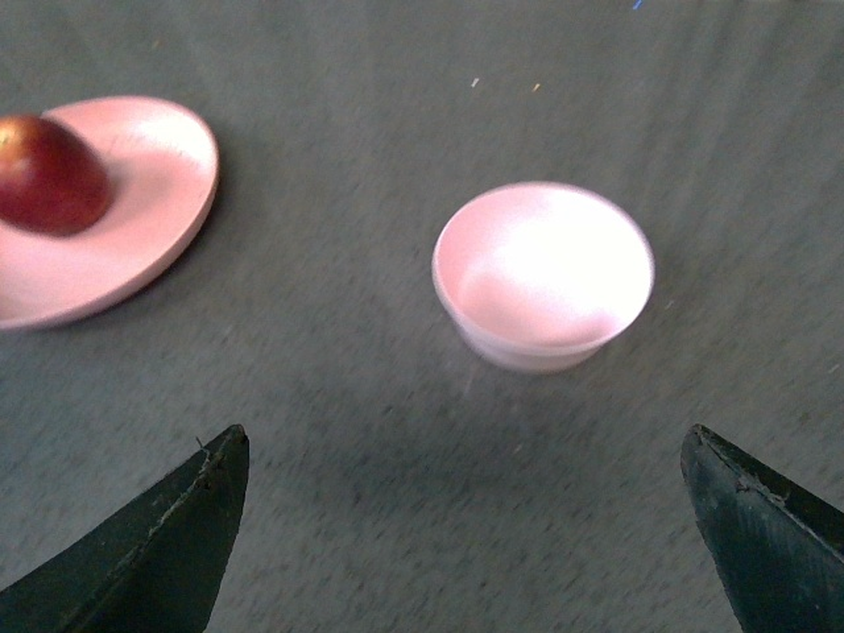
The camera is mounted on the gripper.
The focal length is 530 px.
From the end effector fingertips to the apple at (57, 191) it is 0.396 metres.
The lateral correction needed for the bowl at (543, 267) is to the right.
As far as I can tell, the bowl at (543, 267) is 0.355 metres from the camera.
